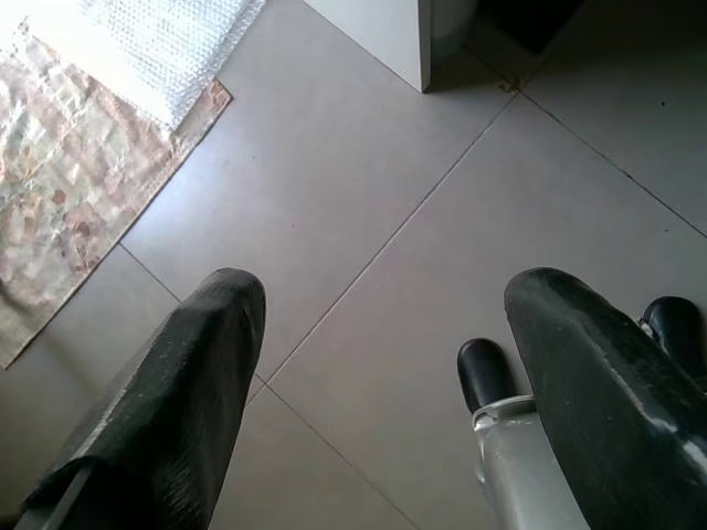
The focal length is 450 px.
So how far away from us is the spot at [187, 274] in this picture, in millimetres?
712

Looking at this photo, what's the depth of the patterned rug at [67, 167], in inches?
29.1

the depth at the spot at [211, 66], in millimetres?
685

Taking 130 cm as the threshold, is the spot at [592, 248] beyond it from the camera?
no

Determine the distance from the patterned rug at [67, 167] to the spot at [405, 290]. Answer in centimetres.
59.1

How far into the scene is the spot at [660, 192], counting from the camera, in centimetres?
59.8

